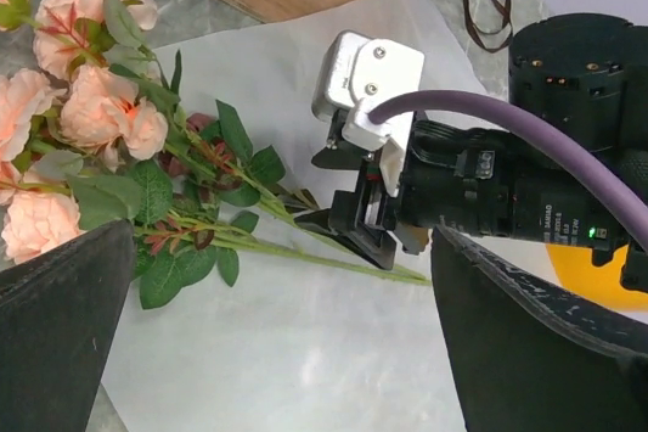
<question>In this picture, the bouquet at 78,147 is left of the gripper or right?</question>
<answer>Left.</answer>
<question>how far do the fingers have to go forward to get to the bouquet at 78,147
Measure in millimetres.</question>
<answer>121 millimeters.</answer>
